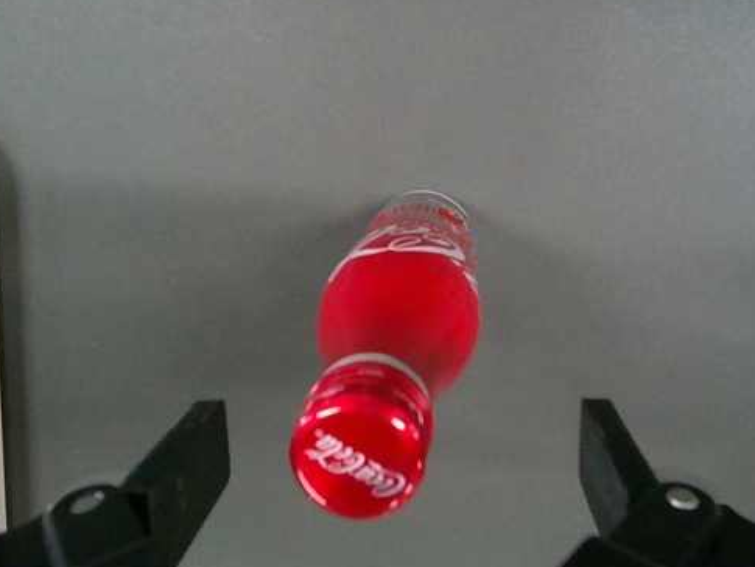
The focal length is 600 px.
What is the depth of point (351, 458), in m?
0.12
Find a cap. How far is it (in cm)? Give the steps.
Pixel: (360, 441)
Endpoints: (345, 516), (378, 356)
Apparent span = √((378 − 345)² + (516 − 356)²) = 163 px
True span ≈ 3.4 cm
Depth = focal length × true span ÷ apparent span = 600 × 3.4 ÷ 163 = 12.5 cm
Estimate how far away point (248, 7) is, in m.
0.28
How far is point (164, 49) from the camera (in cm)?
28.2
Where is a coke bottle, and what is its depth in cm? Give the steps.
Pixel: (399, 313)
Endpoints: (318, 336), (460, 371)
Apparent span = √((460 − 318)² + (371 − 336)²) = 146 px
True span ≈ 4.1 cm
Depth = focal length × true span ÷ apparent span = 600 × 4.1 ÷ 146 = 16.8 cm
